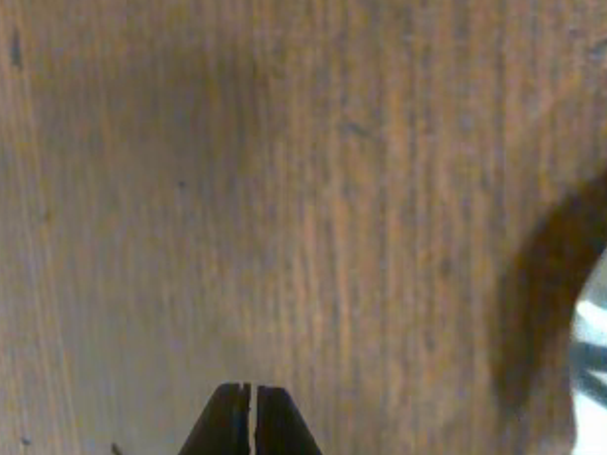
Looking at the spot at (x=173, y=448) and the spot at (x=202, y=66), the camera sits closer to the spot at (x=202, y=66).
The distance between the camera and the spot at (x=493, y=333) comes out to 10.7 cm.
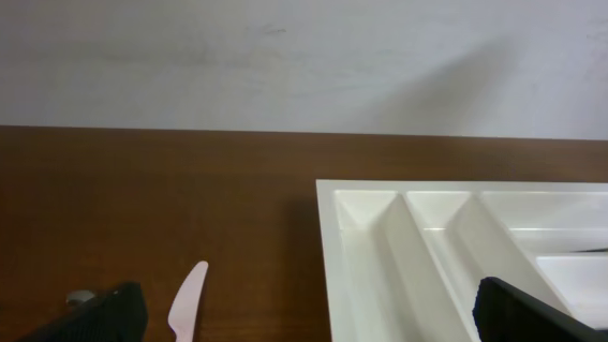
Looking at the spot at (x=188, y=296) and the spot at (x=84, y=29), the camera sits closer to the spot at (x=188, y=296).
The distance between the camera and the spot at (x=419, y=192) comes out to 37.4 cm.
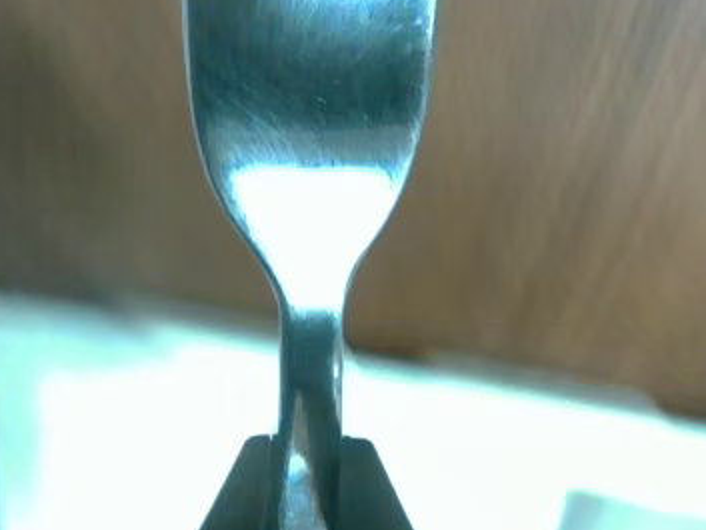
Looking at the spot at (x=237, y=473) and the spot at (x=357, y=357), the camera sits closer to the spot at (x=237, y=473).
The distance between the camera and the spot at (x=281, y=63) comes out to 7.0 cm.
